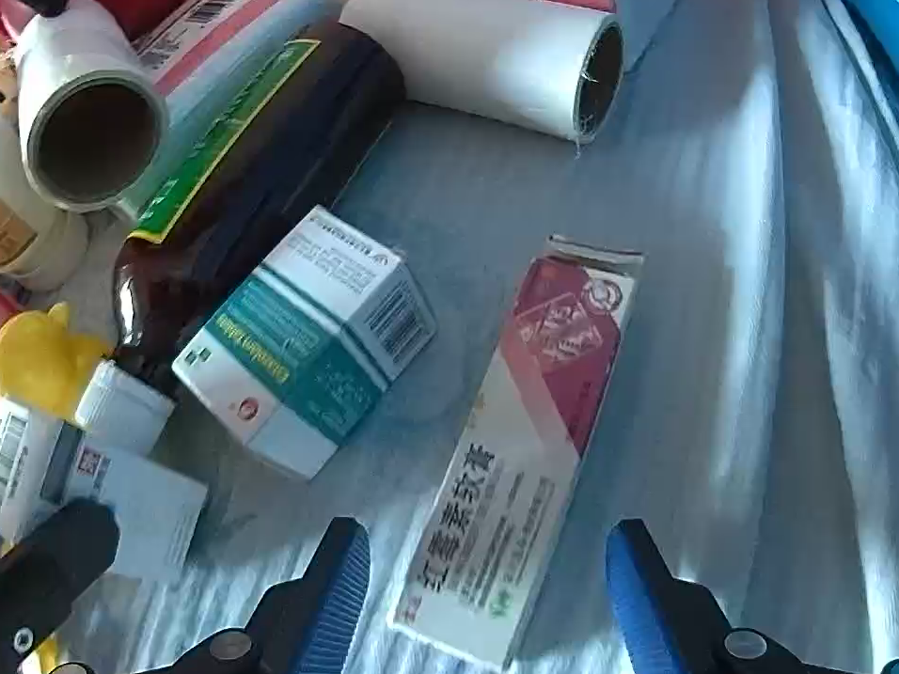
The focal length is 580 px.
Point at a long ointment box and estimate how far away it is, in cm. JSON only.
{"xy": [518, 463], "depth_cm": 12.8}
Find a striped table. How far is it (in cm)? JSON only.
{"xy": [781, 210], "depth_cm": 16.6}
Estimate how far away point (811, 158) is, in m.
0.173
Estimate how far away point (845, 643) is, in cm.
11.8
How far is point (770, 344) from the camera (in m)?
0.152
